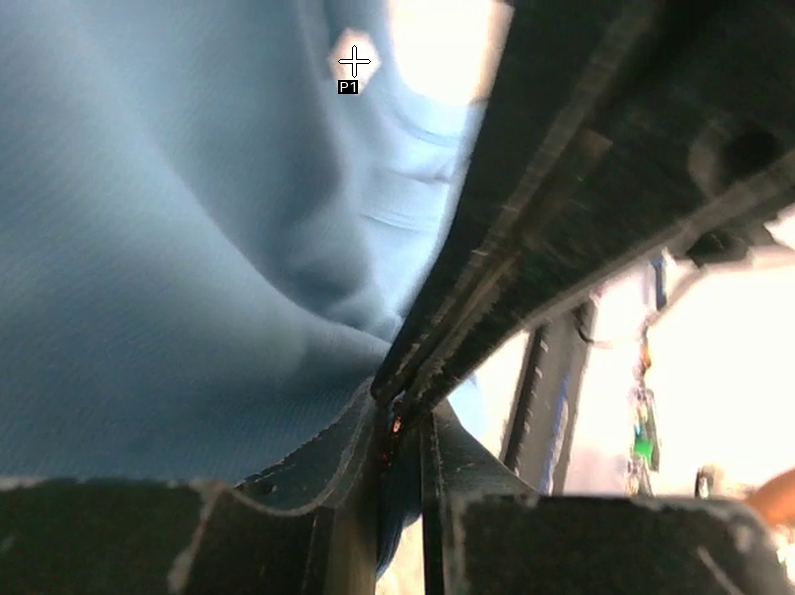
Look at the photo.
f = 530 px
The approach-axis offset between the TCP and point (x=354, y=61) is 93 mm.
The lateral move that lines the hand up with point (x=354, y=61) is 19 mm to the left.
